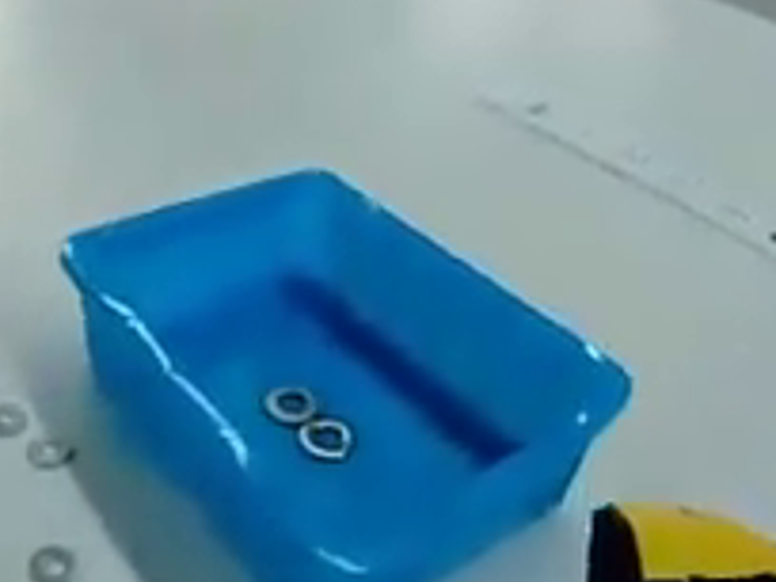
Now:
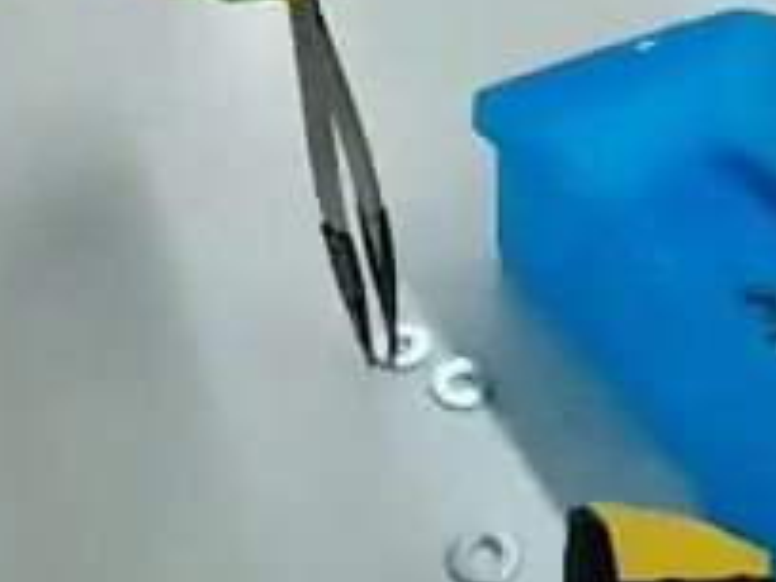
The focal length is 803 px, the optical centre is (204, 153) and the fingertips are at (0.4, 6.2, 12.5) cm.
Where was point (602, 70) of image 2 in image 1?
[180, 220]
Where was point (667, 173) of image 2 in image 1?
[233, 300]
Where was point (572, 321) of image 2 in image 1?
[130, 413]
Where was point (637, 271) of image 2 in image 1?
[175, 383]
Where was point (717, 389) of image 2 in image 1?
[233, 468]
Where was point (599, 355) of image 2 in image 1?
[148, 438]
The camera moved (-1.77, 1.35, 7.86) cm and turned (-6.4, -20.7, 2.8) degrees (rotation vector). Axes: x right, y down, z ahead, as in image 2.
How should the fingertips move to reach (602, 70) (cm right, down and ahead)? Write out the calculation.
Same point in image 1: (180, 220)
Lens distortion: too large to triangulate
Estimated depth: about 21.1 cm
Right of the camera: about 11.5 cm
Down from the camera: about -2.4 cm
From the fingertips = (right, down, depth) - fingertips = (11.5, -2.4, 21.1) - (0.4, 6.2, 12.5) = (11.1, -8.6, 8.6) cm
Between the fingers? no
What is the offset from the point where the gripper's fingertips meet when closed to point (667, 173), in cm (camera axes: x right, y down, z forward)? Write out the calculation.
Same point in image 1: (233, 300)
Lens distortion: too large to triangulate
Estimated depth: about 22.8 cm
Right of the camera: about 14.9 cm
Down from the camera: about 0.6 cm
From the fingertips = (right, down, depth) - fingertips = (14.9, 0.6, 22.8) - (0.4, 6.2, 12.5) = (14.5, -5.6, 10.3) cm
Between the fingers? no
